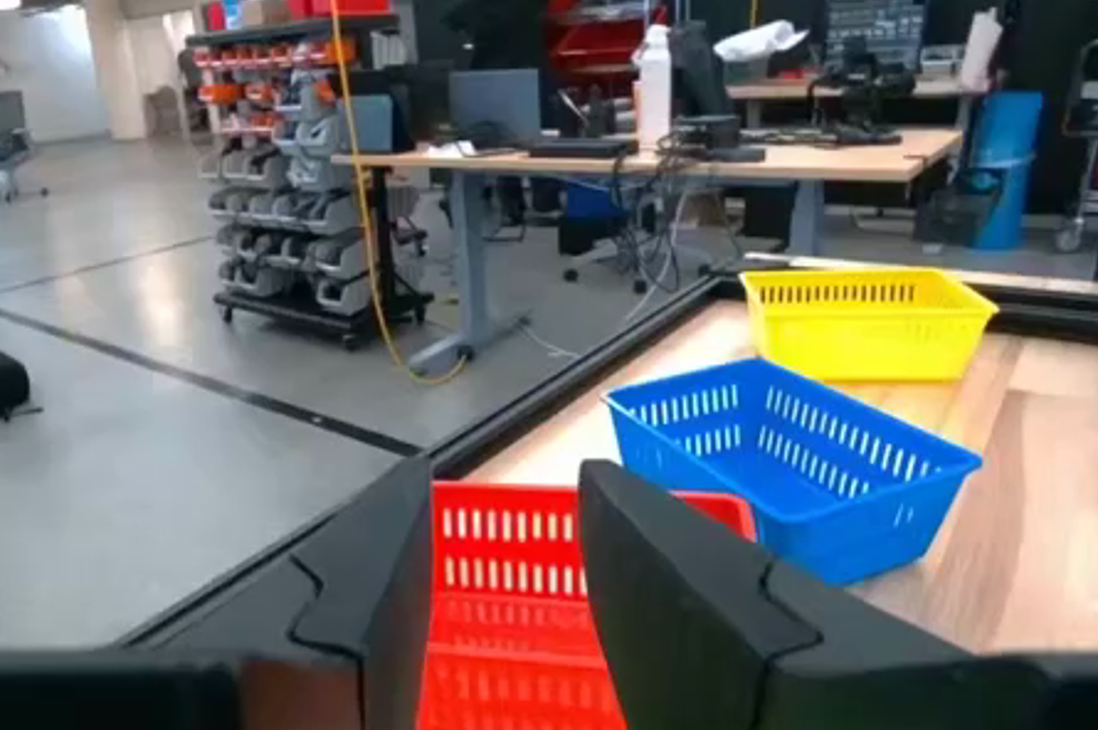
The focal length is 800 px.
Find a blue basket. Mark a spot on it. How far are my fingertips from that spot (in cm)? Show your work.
Where the fingertips would meet: pixel (510, 502), depth ≈ 11.0 cm
Blue basket: pixel (805, 469), depth ≈ 45.5 cm
Ahead = object depth - fingertip depth = 45.5 - 11.0 = 34.5 cm
Right of the fingertips ≈ 20.1 cm
Down from the fingertips ≈ 4.2 cm
Total distance = sqrt(ahead^2 + right^2 + down^2) = sqrt(34.5^2 + 20.1^2 + 4.2^2) = 40.1 cm
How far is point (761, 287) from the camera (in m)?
0.652
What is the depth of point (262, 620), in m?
0.065
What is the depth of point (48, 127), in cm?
547.2
